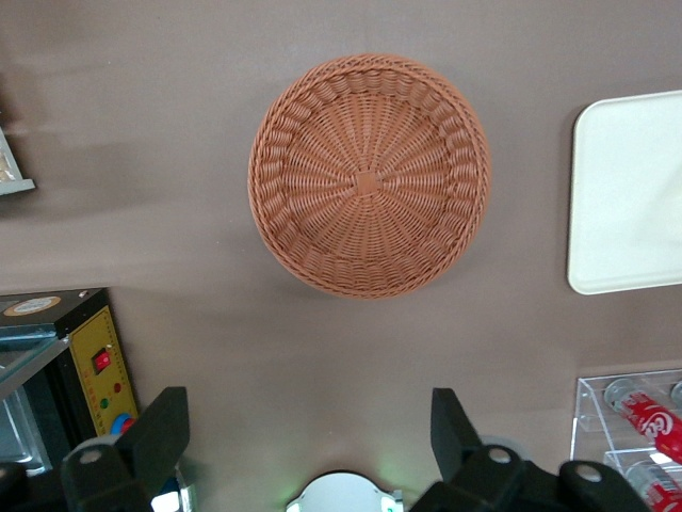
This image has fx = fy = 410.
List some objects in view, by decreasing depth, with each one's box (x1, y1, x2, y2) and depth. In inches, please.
1. clear plastic bin: [571, 369, 682, 483]; 26.9 in
2. white rectangular tray: [568, 91, 682, 294]; 22.6 in
3. red soda bottle: [604, 379, 682, 464]; 22.3 in
4. round wicker basket: [248, 54, 490, 299]; 21.2 in
5. black and yellow machine: [0, 288, 139, 474]; 19.6 in

